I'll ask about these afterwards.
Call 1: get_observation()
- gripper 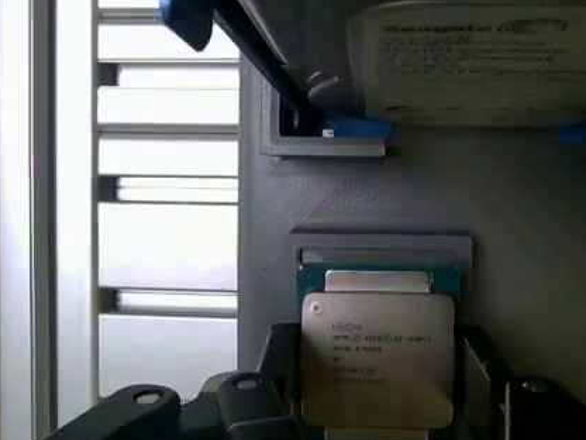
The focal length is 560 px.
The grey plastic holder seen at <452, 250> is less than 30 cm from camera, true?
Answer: Yes.
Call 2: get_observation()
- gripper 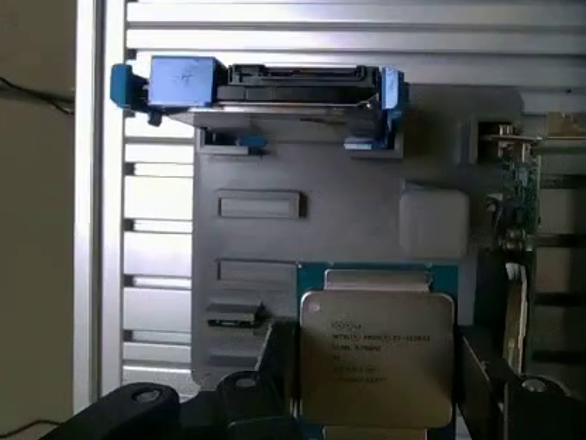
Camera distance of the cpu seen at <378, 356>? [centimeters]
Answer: 13.8
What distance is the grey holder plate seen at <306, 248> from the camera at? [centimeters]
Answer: 36.9
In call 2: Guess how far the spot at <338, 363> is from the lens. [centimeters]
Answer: 13.9
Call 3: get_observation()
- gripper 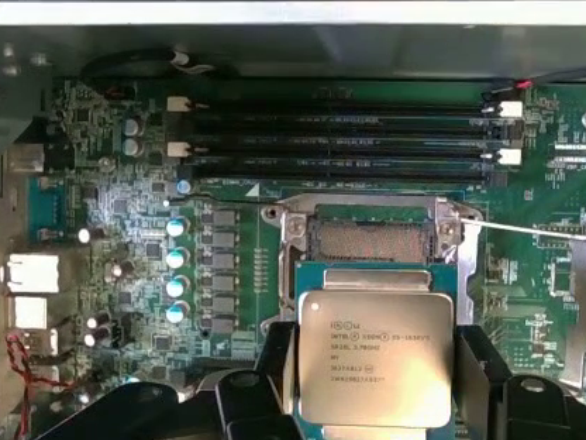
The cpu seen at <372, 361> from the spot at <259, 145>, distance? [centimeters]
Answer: 14.6
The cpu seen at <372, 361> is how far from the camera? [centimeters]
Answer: 14.3
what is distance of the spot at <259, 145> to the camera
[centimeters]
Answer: 26.5
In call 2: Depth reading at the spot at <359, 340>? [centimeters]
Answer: 13.8
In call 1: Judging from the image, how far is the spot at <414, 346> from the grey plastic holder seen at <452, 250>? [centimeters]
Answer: 3.4
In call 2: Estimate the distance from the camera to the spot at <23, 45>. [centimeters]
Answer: 128.6
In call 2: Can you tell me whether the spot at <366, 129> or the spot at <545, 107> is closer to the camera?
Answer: spot at <366, 129>
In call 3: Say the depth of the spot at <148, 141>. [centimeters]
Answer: 27.5
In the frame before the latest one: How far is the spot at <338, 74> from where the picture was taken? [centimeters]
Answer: 21.3
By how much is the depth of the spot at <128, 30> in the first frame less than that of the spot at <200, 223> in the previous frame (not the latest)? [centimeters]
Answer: 18.7
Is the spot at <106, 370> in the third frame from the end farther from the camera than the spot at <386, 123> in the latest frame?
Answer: No.
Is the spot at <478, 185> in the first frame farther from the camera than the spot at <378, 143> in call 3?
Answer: No.
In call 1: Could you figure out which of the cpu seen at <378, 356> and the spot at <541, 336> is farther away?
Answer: spot at <541, 336>
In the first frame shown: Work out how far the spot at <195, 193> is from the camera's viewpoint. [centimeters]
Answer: 19.3
